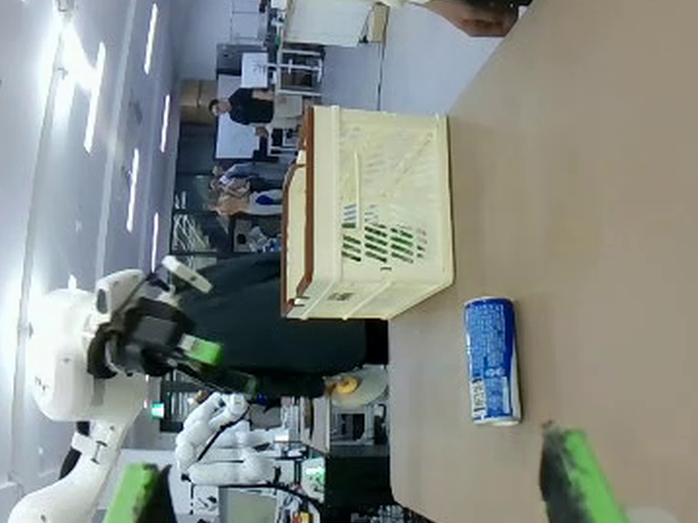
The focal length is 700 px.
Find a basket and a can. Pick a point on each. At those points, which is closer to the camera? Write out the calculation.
Basket: pixel (367, 192), depth ≈ 95.2 cm
Can: pixel (488, 315), depth ≈ 74.1 cm
Depths: 74.1 < 95.2
Answer: can
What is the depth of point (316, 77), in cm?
486.8
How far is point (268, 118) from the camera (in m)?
4.81
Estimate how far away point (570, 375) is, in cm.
62.8
